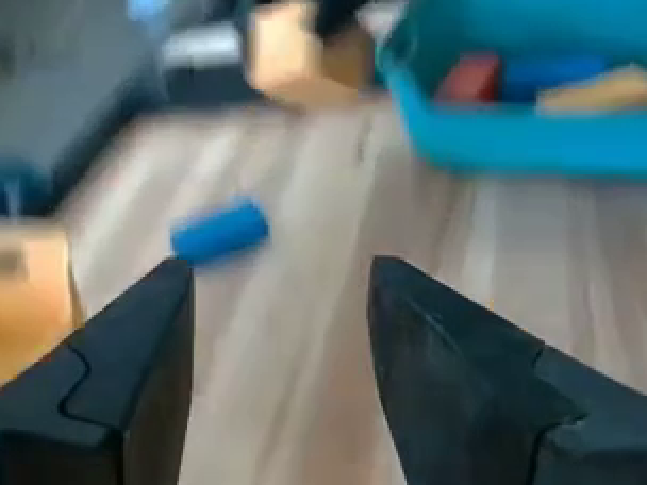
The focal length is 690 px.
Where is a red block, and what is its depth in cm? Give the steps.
Location: (469, 84)
Endpoints: (445, 78), (499, 78)
Apparent size = 499 − 445 = 54 px
Actual size ≈ 3.4 cm
Distance from the camera = focal length × actual size ÷ apparent size = 690 × 3.4 ÷ 54 = 43.4 cm
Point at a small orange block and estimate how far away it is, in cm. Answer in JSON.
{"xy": [620, 90], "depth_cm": 40.3}
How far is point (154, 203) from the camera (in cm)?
51.7
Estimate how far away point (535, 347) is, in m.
0.075
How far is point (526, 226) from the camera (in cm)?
37.7
